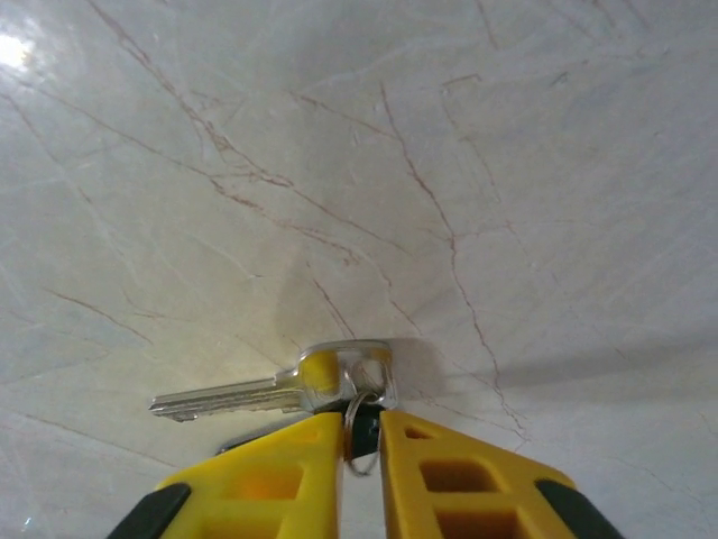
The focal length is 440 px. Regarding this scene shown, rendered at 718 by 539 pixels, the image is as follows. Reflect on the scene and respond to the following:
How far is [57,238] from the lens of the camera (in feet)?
0.215

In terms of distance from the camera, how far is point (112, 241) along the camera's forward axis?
0.219ft

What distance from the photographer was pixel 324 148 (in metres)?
0.060

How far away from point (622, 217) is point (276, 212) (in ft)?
0.187

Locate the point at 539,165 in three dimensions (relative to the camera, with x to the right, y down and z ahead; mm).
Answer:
(28, -16, 65)

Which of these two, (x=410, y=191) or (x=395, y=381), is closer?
(x=410, y=191)

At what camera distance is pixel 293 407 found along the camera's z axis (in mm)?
98

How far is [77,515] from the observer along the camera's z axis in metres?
0.126

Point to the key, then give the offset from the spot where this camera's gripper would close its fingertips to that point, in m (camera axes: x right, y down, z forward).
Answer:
[241, 394], offset (-0.026, -0.009, 0.002)

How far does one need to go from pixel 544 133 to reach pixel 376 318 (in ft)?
0.138

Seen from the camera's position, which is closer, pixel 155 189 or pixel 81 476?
pixel 155 189

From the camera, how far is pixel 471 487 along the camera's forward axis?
0.241ft

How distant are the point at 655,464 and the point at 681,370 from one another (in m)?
0.056

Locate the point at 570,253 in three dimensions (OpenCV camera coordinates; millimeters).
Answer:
(38, -3, 77)

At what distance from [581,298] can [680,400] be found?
60mm

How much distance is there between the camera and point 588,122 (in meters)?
0.061

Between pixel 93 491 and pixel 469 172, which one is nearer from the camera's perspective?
pixel 469 172

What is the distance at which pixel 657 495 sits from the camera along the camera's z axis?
0.161 metres
